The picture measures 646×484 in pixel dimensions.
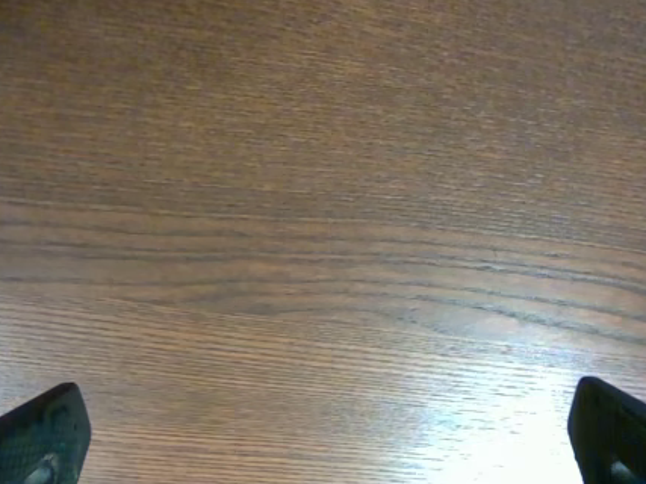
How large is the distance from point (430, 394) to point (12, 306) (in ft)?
0.539

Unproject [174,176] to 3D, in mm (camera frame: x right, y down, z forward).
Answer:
(-53, -23, 175)

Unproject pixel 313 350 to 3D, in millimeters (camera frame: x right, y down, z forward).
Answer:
(-3, 43, 195)

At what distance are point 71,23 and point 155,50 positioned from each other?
0.028 meters

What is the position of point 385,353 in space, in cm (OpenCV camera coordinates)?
(2.5, 4.4, 19.7)

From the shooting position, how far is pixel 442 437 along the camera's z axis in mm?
209

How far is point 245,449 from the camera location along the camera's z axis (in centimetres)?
20.2

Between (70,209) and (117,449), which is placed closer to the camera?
(70,209)

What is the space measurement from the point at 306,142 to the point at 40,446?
0.408ft

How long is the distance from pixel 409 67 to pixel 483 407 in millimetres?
142

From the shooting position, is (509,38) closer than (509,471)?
Yes

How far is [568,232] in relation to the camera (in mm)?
192

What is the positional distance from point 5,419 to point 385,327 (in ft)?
0.457

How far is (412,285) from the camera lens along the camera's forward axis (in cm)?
19.2

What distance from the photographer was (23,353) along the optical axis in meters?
0.185

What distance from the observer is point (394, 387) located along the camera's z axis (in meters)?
0.201

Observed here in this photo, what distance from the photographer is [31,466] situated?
0.259 ft

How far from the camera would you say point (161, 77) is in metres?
0.167

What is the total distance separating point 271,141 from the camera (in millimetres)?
175

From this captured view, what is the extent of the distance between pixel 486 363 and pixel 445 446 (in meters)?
0.041

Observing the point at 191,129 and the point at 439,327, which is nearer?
the point at 191,129
